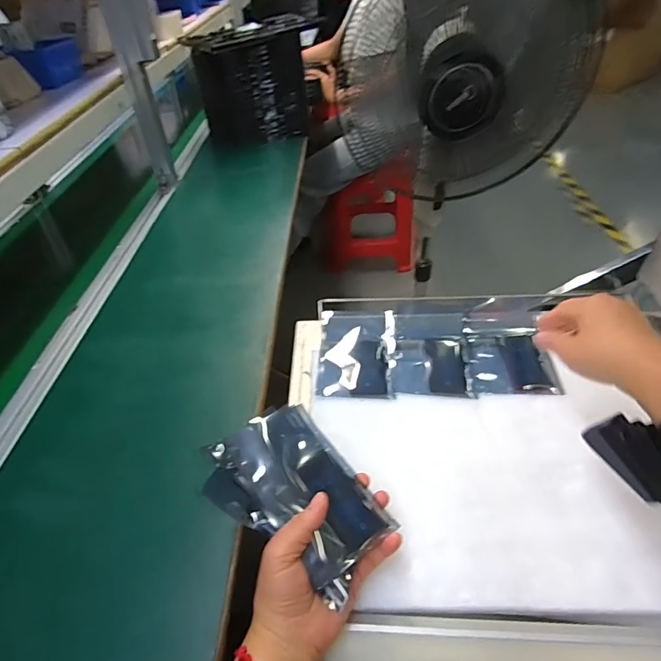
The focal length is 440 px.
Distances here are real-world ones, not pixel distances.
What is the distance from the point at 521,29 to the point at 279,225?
531 mm

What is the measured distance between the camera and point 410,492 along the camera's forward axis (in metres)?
0.42

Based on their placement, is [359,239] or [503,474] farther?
[359,239]

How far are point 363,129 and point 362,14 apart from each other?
0.32 metres

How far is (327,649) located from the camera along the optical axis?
12.11 inches

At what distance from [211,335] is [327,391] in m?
0.21

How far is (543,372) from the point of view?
54.2cm

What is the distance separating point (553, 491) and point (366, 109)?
4.895 feet

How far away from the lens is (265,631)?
290 millimetres

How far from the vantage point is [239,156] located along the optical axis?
4.148 feet

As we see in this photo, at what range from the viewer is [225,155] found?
1259mm

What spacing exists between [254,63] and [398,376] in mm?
974

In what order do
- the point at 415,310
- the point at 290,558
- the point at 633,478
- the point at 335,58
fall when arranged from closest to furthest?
the point at 290,558 < the point at 633,478 < the point at 415,310 < the point at 335,58

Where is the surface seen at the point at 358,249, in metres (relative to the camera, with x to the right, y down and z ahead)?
(0.110, -0.344, 2.005)

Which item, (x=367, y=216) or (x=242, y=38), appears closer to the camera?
(x=242, y=38)

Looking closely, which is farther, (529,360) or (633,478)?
(529,360)

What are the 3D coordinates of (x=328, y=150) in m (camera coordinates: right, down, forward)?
(-0.019, -0.656, 1.710)

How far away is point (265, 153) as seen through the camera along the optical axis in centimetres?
124.1

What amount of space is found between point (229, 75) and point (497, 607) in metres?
1.25

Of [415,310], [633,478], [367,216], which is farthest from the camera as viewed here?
[367,216]

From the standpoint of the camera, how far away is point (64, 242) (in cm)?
110.3

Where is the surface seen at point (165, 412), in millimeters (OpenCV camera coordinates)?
(-205, 102, 514)

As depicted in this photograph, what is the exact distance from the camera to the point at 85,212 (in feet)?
3.79
